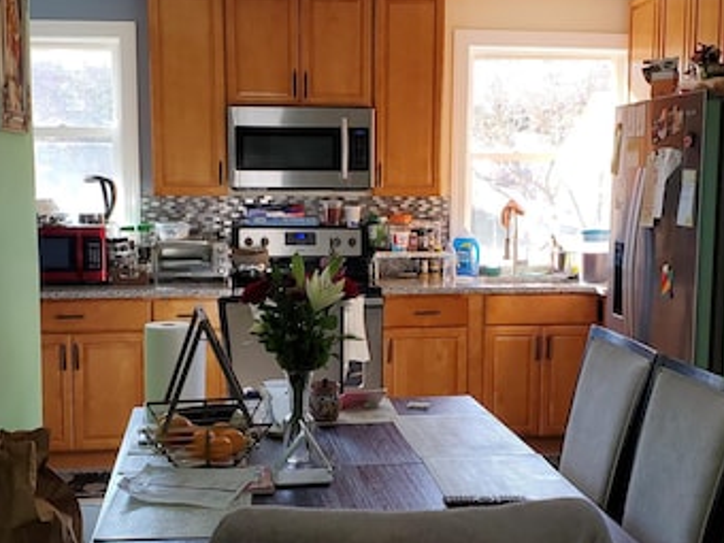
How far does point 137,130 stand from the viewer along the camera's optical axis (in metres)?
4.74

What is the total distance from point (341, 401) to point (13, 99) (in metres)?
1.26

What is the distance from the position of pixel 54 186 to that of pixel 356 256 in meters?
1.59

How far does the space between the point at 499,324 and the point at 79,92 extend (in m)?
2.42

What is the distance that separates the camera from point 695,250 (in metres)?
3.17

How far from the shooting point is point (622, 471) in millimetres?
2217

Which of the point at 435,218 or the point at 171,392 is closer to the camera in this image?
the point at 171,392

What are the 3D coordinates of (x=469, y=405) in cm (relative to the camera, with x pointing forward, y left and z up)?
(260, -30, -38)

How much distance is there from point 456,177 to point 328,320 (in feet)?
10.2

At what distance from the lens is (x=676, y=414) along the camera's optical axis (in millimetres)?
1967

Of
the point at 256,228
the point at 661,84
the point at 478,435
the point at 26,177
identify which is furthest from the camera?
the point at 256,228

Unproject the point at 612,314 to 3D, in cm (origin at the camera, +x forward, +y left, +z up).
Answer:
(411, -111, -19)

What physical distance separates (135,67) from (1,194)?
2386 millimetres

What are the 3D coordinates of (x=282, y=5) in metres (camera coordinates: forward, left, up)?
(4.48, 0.38, 1.28)

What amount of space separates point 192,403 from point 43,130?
278 cm

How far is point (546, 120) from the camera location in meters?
5.02

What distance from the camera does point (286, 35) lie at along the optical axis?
4.51m

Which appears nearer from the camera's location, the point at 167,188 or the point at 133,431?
the point at 133,431

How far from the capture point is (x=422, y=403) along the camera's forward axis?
103 inches

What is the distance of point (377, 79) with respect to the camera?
15.1ft

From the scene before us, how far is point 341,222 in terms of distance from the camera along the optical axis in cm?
483

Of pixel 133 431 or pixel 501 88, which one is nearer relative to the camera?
pixel 133 431

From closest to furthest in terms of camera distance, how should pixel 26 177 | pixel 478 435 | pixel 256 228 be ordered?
pixel 478 435
pixel 26 177
pixel 256 228
